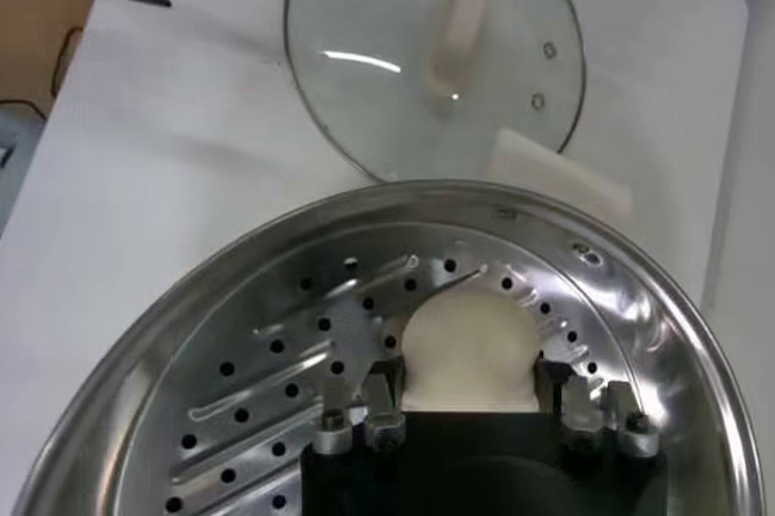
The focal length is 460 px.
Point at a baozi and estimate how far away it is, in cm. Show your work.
Pixel: (469, 344)
Endpoints: (402, 347), (538, 347)
Span in the image = 538 - 402 = 136 px
Actual span ≈ 6.5 cm
Distance = focal length · actual span / span in the image = 460 · 6.5 / 136 = 22.0 cm
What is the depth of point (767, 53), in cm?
50.4
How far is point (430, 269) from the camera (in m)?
0.249
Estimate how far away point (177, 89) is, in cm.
35.8
